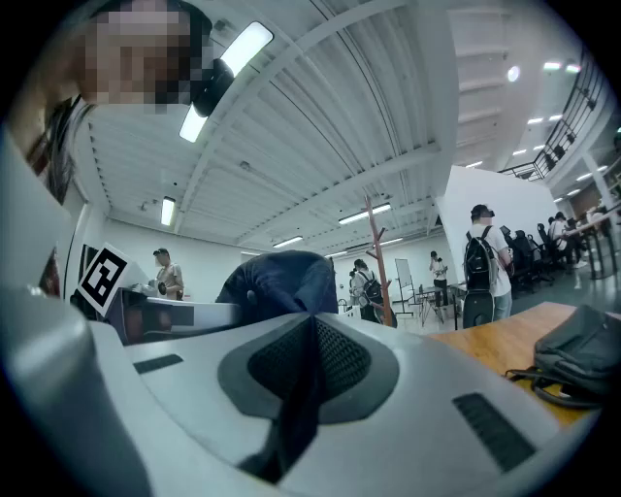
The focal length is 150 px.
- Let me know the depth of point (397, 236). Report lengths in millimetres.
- 5309mm.
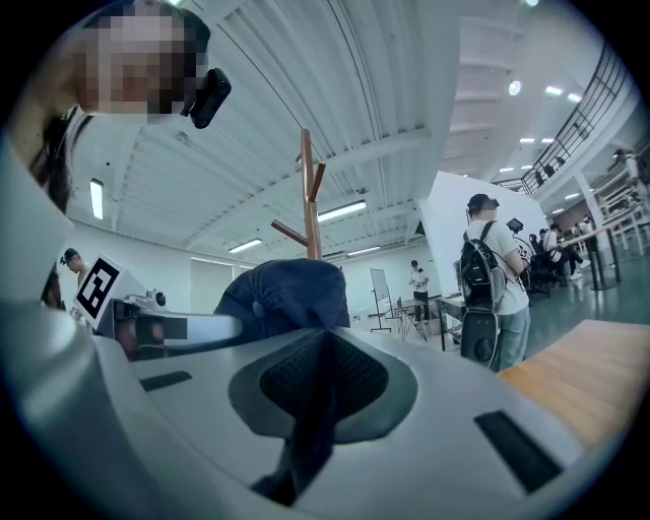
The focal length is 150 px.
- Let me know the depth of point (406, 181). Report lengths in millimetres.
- 2508mm.
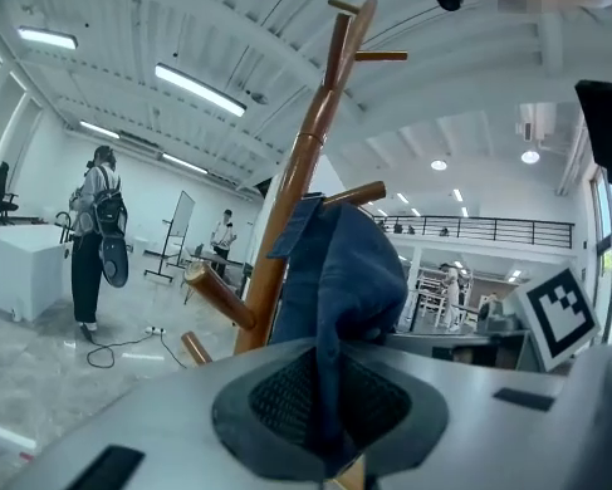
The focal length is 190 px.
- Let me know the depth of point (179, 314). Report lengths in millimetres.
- 2391mm.
